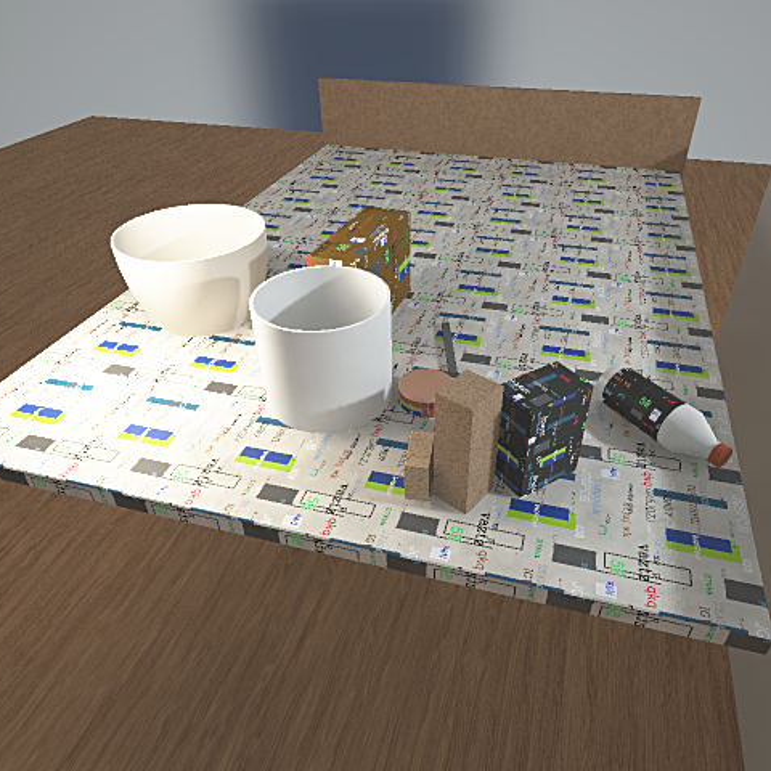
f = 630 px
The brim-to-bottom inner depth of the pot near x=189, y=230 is 6.2 inches.
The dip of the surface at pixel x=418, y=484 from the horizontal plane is 90°.
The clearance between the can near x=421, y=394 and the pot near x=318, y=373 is 0.5 inches.
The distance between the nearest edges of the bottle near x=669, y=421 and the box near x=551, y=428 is 4.5 inches.
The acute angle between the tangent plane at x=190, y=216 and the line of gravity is 3°.
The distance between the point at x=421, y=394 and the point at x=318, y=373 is 6.3 inches.
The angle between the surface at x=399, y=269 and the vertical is 0°.
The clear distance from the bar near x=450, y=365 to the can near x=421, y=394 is 1.3 inches.
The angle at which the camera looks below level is 36°.
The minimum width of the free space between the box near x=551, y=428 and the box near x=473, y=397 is 0.6 inches.
